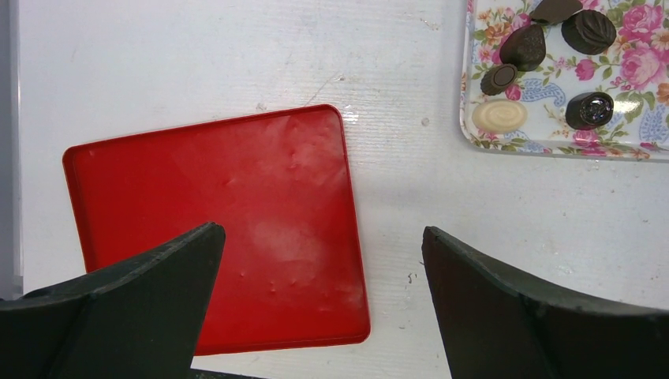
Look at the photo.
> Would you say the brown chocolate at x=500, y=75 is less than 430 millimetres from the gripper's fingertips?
Yes
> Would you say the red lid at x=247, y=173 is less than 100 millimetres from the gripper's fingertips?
No
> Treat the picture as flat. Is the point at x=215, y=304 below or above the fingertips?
Below
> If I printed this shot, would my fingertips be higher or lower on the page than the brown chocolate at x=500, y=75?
Lower
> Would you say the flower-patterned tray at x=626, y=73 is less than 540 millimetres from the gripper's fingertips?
Yes
